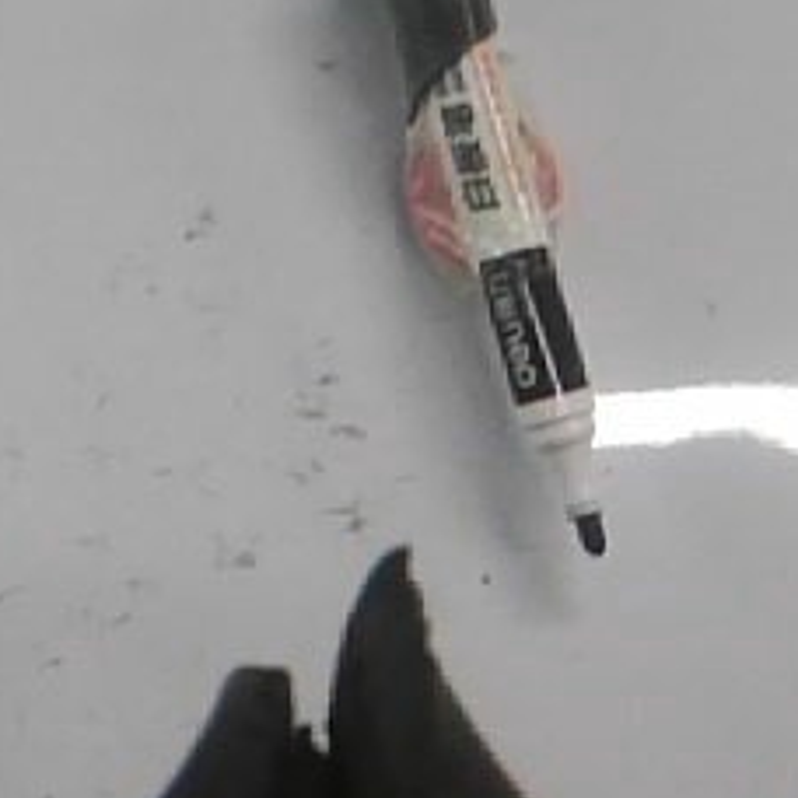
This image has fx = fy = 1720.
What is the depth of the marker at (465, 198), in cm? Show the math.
Actual size ~ 2.8 cm
Edges: (411, 208), (557, 184)
Size in the image = sqrt((557 - 411)**2 + (208 - 184)**2) = 148 px
Distance from the camera = focal length * actual size / size in the image = 1720 * 2.8 / 148 = 32.5 cm
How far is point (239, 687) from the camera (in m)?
0.117
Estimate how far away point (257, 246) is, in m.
0.339
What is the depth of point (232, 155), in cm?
34.1
